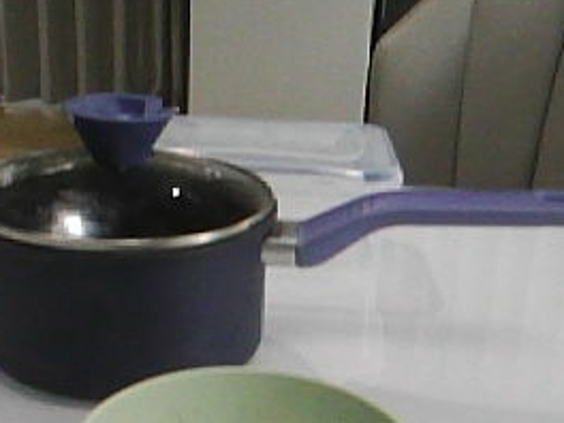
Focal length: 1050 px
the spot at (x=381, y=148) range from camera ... 0.755 m
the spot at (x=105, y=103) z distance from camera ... 0.580 m
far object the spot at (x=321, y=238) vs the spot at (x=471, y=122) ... The spot at (x=471, y=122)
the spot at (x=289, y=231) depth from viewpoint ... 0.593 m
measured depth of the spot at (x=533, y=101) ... 1.594 m
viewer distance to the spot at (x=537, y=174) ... 1.607 m
